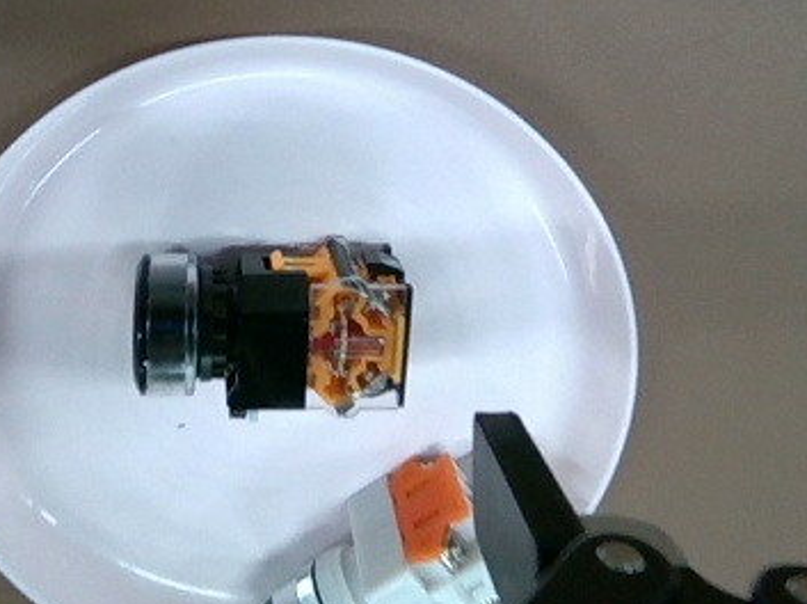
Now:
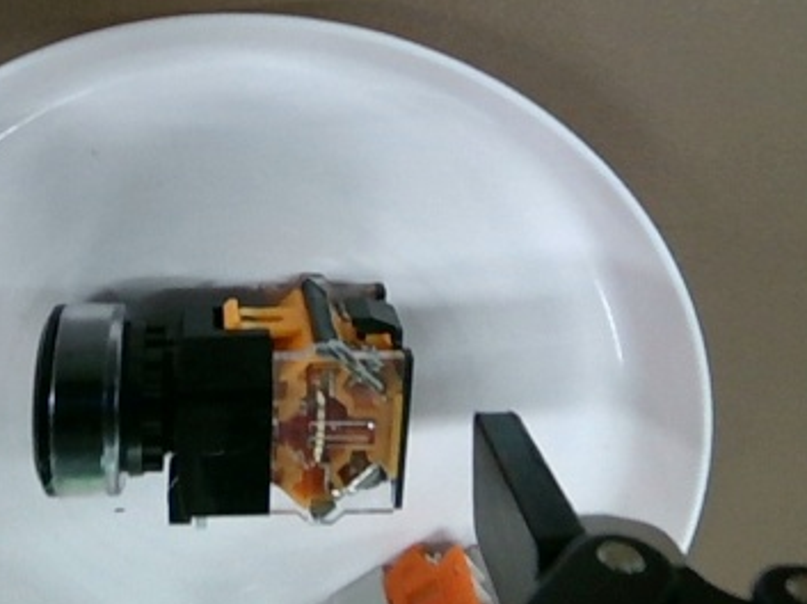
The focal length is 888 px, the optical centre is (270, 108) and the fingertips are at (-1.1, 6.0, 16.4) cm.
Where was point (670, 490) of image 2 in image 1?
[608, 398]
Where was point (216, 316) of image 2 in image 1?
[265, 262]
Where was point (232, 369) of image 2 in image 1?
[279, 298]
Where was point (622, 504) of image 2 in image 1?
[572, 407]
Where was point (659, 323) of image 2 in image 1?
[599, 275]
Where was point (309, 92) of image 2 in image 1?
[334, 95]
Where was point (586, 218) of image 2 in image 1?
[543, 193]
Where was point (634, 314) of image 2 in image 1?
[579, 266]
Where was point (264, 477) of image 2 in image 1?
[301, 380]
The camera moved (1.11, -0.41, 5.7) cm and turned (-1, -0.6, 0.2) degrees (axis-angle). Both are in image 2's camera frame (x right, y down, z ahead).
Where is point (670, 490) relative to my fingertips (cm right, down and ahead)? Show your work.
Match in image 1: (608, 398)
Lens distortion: small
With the camera's turn undone = (608, 398) rotated by (1, 0.6, -0.2) degrees = (618, 381)
Shift in y = 381 - 490 = -109 px
Pixels from centre = 381 - 108 = 273 px
Depth = (focal length * move down - pixels from centre * move ahead) / shift = (888 * (-0.41) - 273 * 5.7) / (-109) = (-364.08 - 1556.1) / (-109) = -1920.18 / (-109) = 17.6 cm
Right of the camera = (x - centre x) * depth / focal length = (670 - 270) * 17.6 / 888 = 7.9 cm
Down from the camera = (y - centre y) * depth / focal length = (490 - 108) * 17.6 / 888 = 7.6 cm
From the fingertips = (right, down, depth) - fingertips = (7.9, 7.6, 17.6) - (-1.1, 6.0, 16.4) = (9.0, 1.6, 1.2) cm
Between the fingers? no
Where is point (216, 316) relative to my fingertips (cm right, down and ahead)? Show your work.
Match in image 1: (265, 262)
Lens distortion: small
With the camera's turn undone = (265, 262) rotated by (1, 0.6, -0.2) degrees = (275, 246)
Shift in y = 246 - 316 = -70 px
Pixels from centre = 246 - 108 = 138 px
Depth = (focal length * move down - pixels from centre * move ahead) / shift = (888 * (-0.41) - 138 * 5.7) / (-70) = (-364.08 - 786.6) / (-70) = -1150.68 / (-70) = 16.4 cm
Right of the camera = (x - centre x) * depth / focal length = (216 - 270) * 16.4 / 888 = -1.0 cm
Down from the camera = (y - centre y) * depth / focal length = (316 - 108) * 16.4 / 888 = 3.8 cm
From the fingertips = (right, down, depth) - fingertips = (-1.0, 3.8, 16.4) - (-1.1, 6.0, 16.4) = (0.1, -2.2, 0.0) cm
Between the fingers? no
